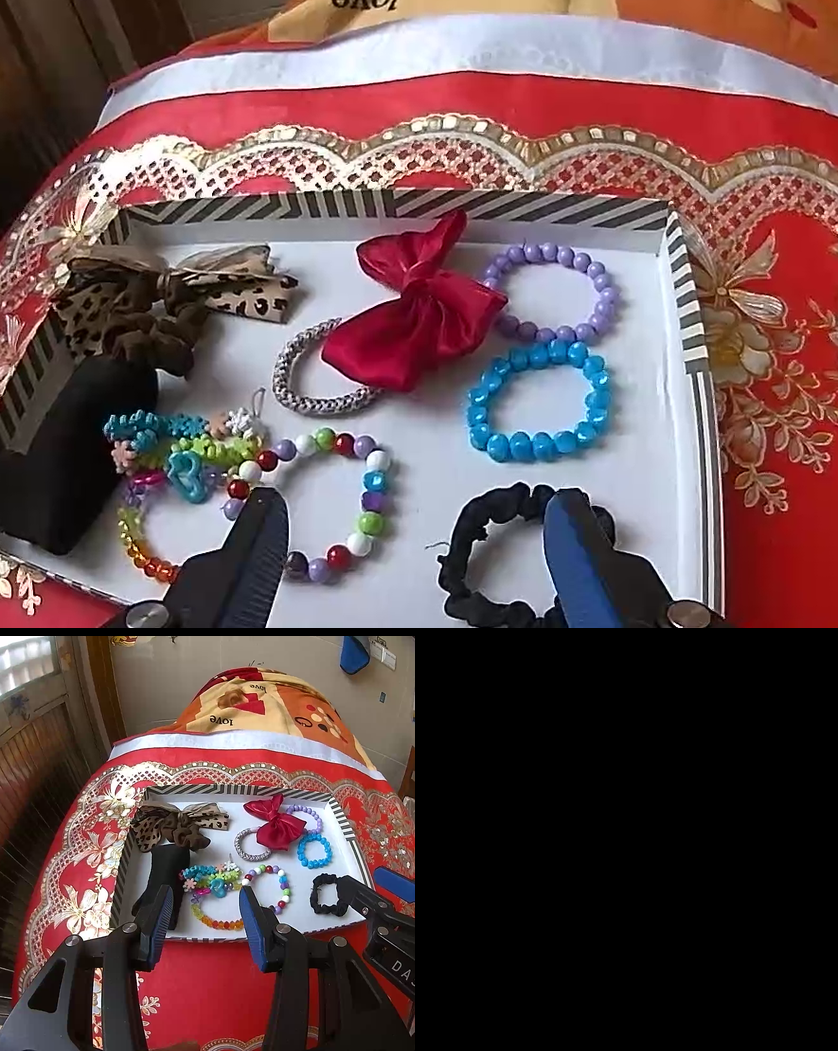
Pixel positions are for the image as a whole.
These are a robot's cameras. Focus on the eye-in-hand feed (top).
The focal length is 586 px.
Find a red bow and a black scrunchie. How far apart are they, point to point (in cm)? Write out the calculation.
Red bow: pixel (421, 318), depth ~ 25.7 cm
Black scrunchie: pixel (497, 565), depth ~ 20.6 cm
Gap in the image plane ~ 9.8 cm
Depth gap = 25.7 - 20.6 = 5.1 cm
Distance = sqrt(gap in the image plane**2 + depth gap**2) = sqrt(9.8**2 + 5.1**2) = 11.0 cm
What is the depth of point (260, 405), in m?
0.270
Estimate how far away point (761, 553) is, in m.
0.191
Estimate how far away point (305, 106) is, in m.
0.366
